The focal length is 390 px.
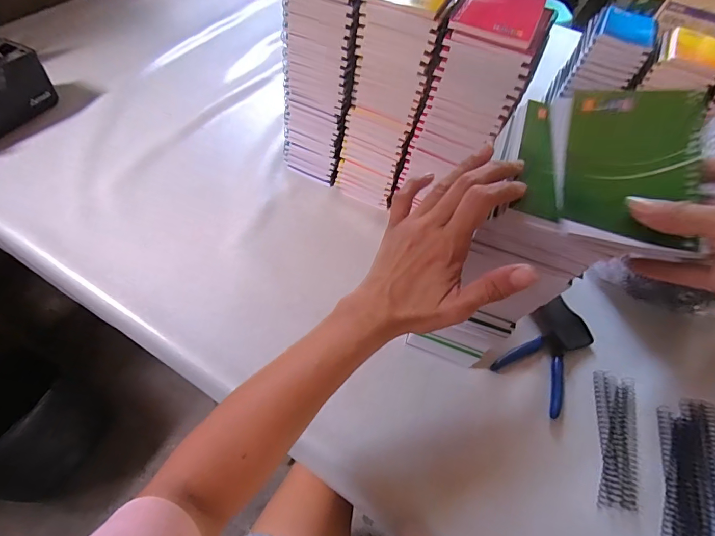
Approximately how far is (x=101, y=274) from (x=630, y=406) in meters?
0.655

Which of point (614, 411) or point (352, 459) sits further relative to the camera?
point (614, 411)

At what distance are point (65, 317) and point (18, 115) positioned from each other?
2.553 feet

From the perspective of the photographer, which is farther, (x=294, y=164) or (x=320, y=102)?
(x=294, y=164)

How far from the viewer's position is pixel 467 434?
452 millimetres

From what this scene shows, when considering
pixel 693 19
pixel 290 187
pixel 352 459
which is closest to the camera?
pixel 352 459

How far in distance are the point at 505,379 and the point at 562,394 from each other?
0.214 feet

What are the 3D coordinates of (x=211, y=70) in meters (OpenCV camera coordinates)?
(-0.312, -0.419, 0.809)

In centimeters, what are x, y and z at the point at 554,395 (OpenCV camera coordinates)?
(22.5, 14.8, 47.9)

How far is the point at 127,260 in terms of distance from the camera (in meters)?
0.483

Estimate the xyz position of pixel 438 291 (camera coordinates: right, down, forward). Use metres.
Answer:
(0.053, 0.016, 0.273)

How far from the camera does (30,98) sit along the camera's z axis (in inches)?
23.66

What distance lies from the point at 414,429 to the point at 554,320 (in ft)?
0.784

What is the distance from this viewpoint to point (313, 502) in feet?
1.748

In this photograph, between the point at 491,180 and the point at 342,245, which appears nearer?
the point at 491,180

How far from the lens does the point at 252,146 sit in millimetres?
671

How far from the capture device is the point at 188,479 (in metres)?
0.254

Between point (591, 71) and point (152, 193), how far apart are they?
738 mm

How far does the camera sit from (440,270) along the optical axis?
0.896 ft

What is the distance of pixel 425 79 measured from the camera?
1.496ft

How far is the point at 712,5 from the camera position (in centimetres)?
170.6

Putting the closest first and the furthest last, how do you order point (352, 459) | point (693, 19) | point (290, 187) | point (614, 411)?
point (352, 459) < point (614, 411) < point (290, 187) < point (693, 19)

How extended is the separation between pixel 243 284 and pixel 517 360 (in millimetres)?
358
